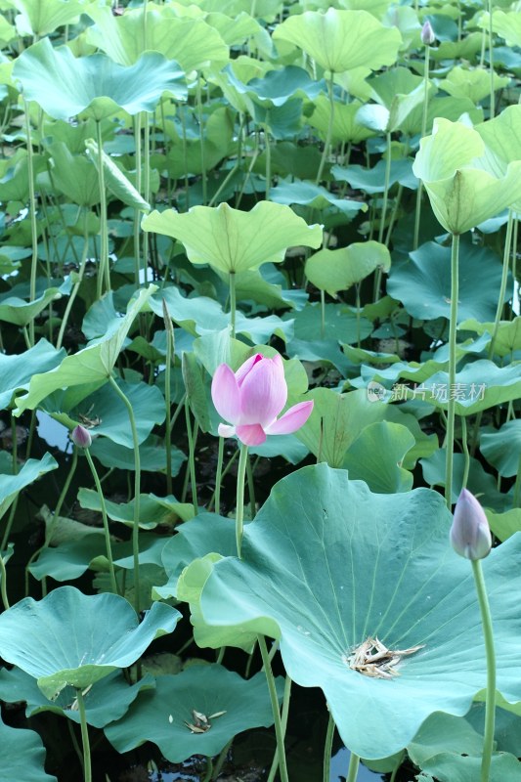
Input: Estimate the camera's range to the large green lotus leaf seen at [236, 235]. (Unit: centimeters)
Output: about 287.2 cm
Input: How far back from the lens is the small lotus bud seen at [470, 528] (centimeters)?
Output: about 174.8 cm
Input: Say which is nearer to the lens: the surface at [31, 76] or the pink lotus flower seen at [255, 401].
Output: the pink lotus flower seen at [255, 401]
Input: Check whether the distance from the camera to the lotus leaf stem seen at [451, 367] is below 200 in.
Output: yes
